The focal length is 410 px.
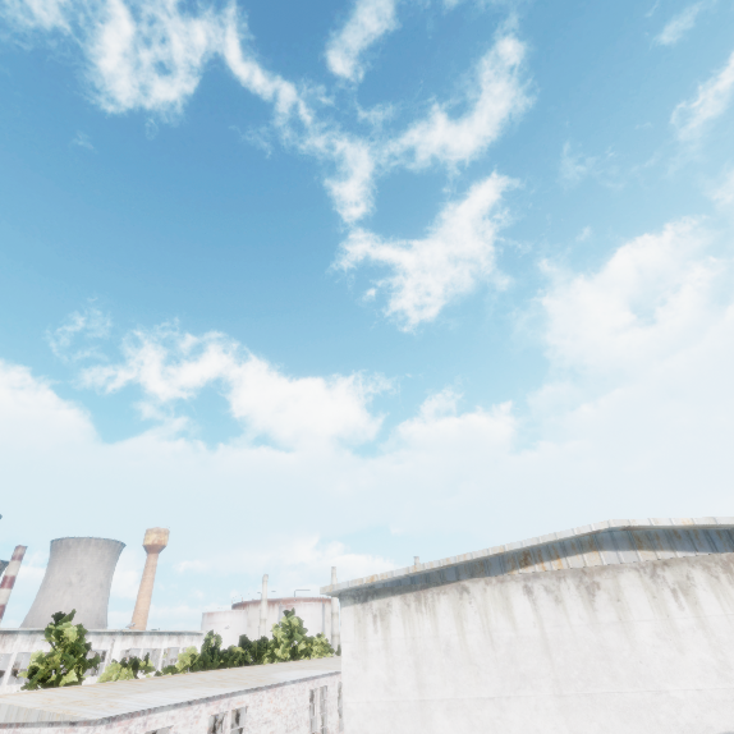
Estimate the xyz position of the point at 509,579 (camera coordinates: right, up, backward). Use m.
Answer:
(4.05, -6.18, -12.04)

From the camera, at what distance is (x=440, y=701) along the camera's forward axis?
11.1 meters

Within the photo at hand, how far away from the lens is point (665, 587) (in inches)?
434

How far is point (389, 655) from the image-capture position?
39.0 ft

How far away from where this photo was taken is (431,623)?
1201cm

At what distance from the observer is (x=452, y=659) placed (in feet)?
37.6

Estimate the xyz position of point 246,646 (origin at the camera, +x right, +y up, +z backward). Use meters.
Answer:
(-15.35, -35.36, -51.53)

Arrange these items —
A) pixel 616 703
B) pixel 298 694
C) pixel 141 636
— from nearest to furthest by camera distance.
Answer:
pixel 616 703 → pixel 298 694 → pixel 141 636

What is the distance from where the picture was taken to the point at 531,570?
1201 cm

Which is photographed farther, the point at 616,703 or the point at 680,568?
the point at 680,568

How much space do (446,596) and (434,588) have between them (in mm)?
407

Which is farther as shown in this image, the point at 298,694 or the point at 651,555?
the point at 298,694

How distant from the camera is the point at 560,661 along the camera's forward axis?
1082cm

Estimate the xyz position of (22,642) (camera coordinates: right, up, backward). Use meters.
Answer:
(-35.74, -28.72, -41.53)

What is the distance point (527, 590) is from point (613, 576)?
2.27m

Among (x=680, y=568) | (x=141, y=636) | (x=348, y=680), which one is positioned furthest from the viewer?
(x=141, y=636)

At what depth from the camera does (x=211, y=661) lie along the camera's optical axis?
42.5 m

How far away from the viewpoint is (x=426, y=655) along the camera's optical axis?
11651 mm

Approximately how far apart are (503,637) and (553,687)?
143 centimetres

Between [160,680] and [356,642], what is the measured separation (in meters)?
18.2

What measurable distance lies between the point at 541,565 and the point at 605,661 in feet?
7.84

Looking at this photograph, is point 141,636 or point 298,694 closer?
point 298,694

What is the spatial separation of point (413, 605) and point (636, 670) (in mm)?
5551
